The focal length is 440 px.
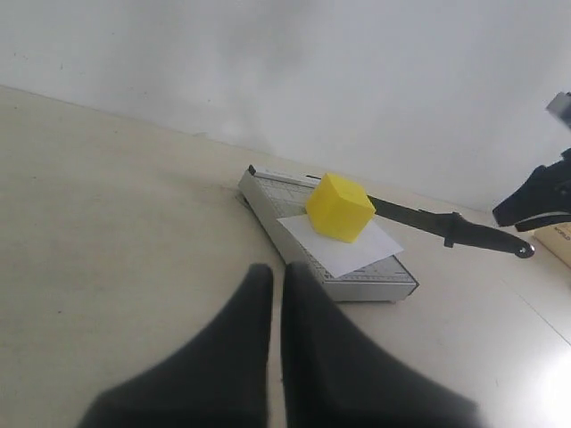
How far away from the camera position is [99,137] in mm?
591

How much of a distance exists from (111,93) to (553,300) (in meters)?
0.851

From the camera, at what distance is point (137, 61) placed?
62.7 centimetres

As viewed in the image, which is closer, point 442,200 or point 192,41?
point 192,41

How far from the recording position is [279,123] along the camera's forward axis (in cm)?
77.7

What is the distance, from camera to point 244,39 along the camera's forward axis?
2.173 ft

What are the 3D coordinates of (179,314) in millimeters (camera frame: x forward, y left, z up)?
(392, 92, -107)

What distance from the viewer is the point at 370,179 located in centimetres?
94.9

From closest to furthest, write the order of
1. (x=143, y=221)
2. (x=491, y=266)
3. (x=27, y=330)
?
(x=27, y=330) → (x=143, y=221) → (x=491, y=266)

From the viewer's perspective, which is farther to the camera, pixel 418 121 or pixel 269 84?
pixel 418 121

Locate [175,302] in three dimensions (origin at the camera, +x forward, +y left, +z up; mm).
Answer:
(402, 99, -99)

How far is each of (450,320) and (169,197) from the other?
403 mm

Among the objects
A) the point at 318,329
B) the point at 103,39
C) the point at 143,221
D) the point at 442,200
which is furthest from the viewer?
the point at 442,200

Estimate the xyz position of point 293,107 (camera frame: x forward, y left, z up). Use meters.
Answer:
(0.768, -0.018, 0.152)

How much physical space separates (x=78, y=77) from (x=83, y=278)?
0.346m

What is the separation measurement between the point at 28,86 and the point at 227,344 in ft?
2.097

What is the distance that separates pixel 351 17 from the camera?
0.702 metres

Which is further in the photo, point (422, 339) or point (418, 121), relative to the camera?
point (418, 121)

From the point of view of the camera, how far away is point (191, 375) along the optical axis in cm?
6.3

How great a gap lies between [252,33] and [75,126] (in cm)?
28.5

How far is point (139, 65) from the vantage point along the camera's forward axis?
0.631 meters

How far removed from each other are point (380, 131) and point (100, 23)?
533mm

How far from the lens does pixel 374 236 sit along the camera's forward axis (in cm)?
63.2
